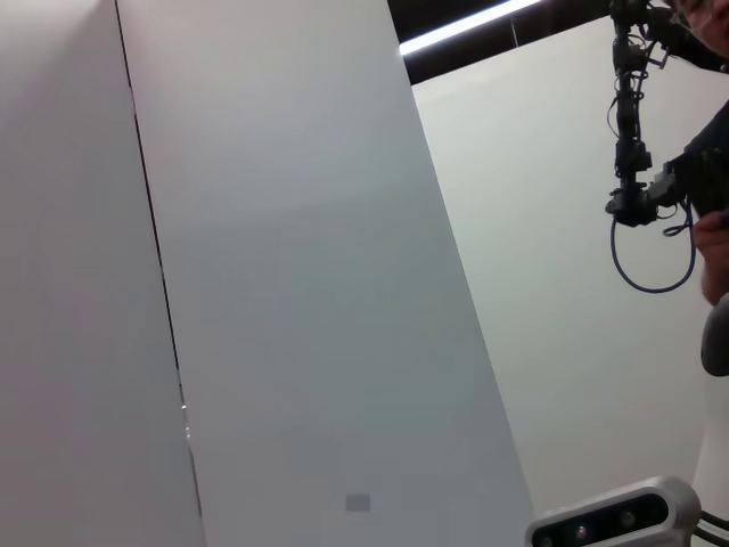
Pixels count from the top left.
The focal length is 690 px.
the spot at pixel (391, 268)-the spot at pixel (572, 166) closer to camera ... The spot at pixel (391, 268)
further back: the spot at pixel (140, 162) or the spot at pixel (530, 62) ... The spot at pixel (530, 62)
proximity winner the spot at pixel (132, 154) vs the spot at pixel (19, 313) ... The spot at pixel (19, 313)
